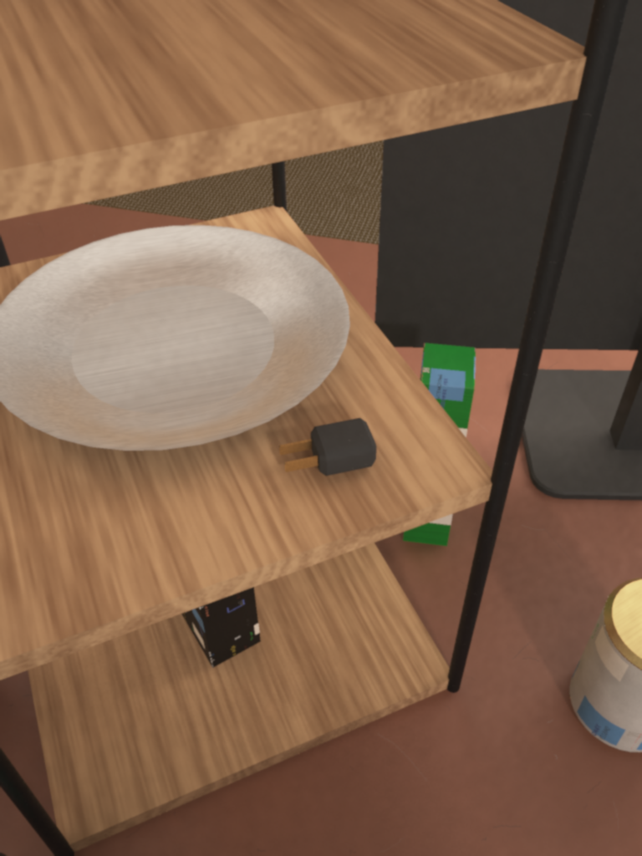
The plug at pixel (x=335, y=448) and point (x=490, y=62): which one is nearer to the camera? point (x=490, y=62)
Next: point (x=343, y=385) or point (x=552, y=436), which is closer to the camera? point (x=343, y=385)
depth of the plate at pixel (x=169, y=337)
Give it in centimetres. 49.7 centimetres
distance camera point (x=352, y=475)
Give it in centimetres. 41.9 centimetres
distance camera point (x=112, y=785)
Give it in centimetres. 51.6 centimetres
Range to point (x=274, y=310)? Give it in centimetres. 51.2 centimetres
How far off is the plug at pixel (x=335, y=448) from the plate at pixel (x=169, y=337)? Give it in centimetres. 15.3 centimetres
is point (x=357, y=401) further away than 100 centimetres from cam
Reply YES or NO. NO
